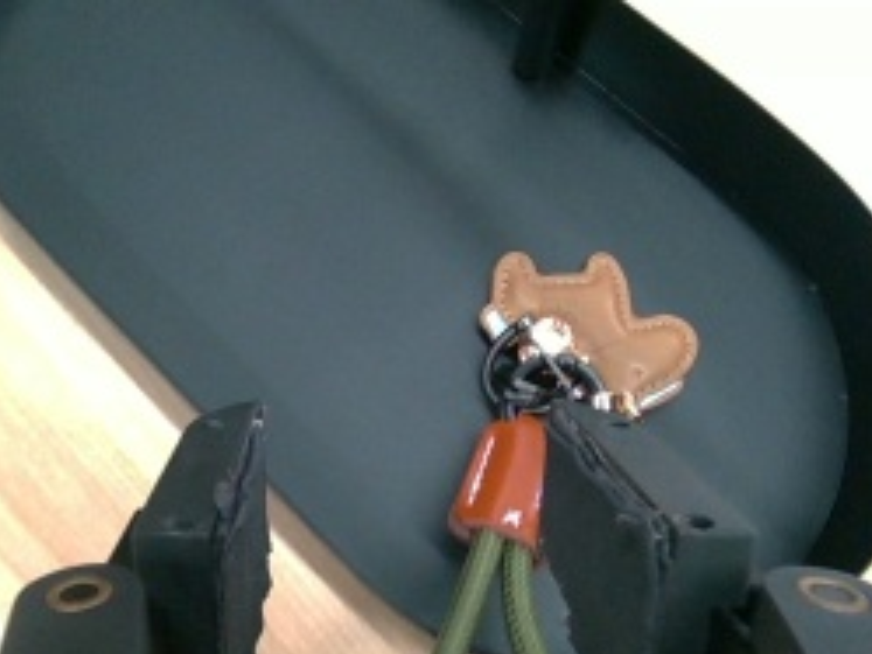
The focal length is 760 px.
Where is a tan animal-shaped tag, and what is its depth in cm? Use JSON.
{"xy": [639, 351], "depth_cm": 20.3}
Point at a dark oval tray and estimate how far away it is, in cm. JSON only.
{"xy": [278, 166], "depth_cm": 22.4}
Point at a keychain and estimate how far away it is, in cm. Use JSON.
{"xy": [576, 351], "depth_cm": 20.3}
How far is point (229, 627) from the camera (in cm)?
7.6
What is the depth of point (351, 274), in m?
0.21
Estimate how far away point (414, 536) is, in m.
0.20
